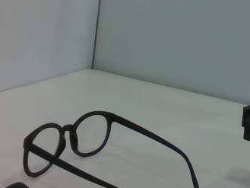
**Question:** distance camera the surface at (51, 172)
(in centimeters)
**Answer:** It's 51.3 centimeters away.

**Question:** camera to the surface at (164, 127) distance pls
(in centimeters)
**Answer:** Roughly 70.2 centimeters.

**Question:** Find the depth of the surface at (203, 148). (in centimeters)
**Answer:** Maybe 63.8 centimeters.

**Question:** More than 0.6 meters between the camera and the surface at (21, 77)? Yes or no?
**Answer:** yes

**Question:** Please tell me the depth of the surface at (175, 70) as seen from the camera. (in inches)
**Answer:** That's 37.5 inches.

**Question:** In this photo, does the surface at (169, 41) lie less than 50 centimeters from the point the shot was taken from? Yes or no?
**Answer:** no

